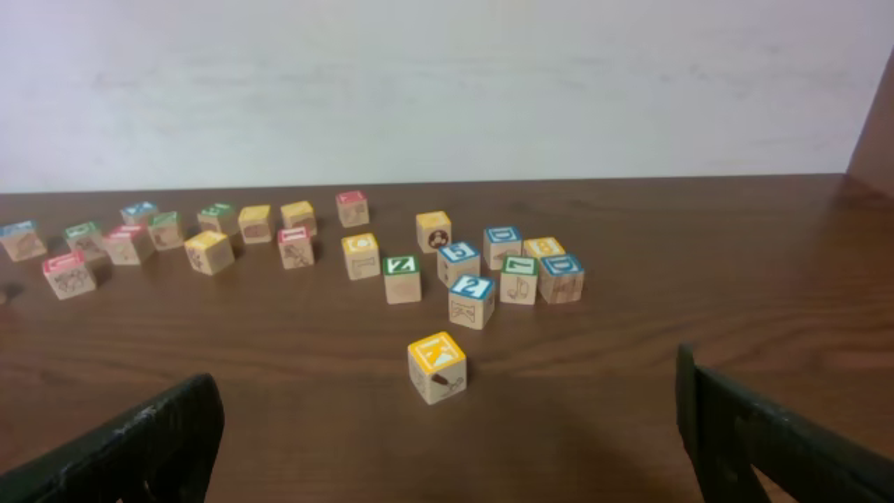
Which is nearer to bumping into the bottom border of the picture: the cube near (401,266) or the block near (436,356)?
the block
If you read the image row by row starting at the top edge, which of the block near (436,356) or the cube near (401,266) comes up first?
the cube
